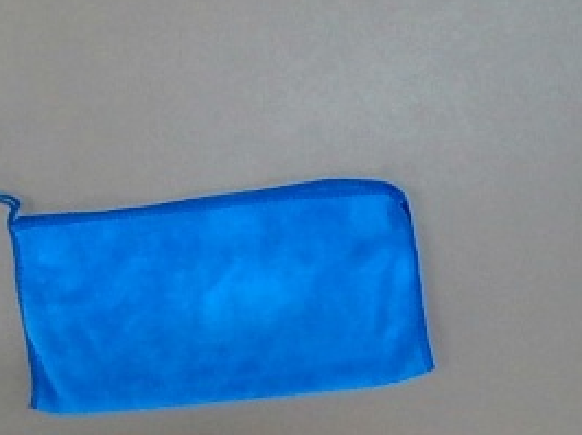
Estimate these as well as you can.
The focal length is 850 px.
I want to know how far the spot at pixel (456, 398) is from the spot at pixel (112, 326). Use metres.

I'd say 0.262 metres.

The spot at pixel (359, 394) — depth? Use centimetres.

Estimated at 62.5 centimetres.

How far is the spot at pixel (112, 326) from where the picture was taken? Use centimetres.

Roughly 62.1 centimetres.

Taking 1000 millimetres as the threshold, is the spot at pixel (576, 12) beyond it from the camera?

no

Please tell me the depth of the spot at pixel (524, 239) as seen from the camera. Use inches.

Close to 24.5 inches.

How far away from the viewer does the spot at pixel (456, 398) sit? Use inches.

Somewhere near 24.6 inches.

